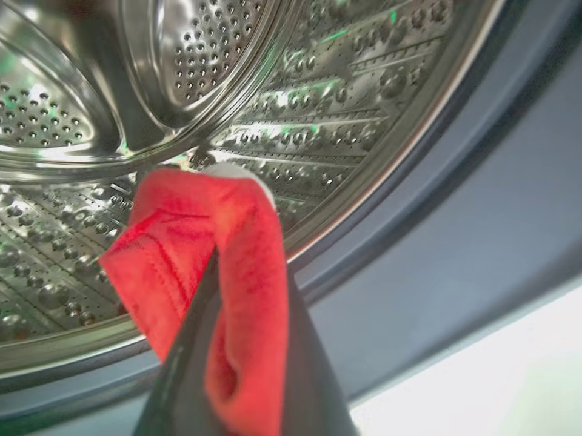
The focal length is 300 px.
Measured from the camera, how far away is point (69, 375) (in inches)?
6.16

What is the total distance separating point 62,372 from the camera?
15.5cm

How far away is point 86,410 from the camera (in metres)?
0.155

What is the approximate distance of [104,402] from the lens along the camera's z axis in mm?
160
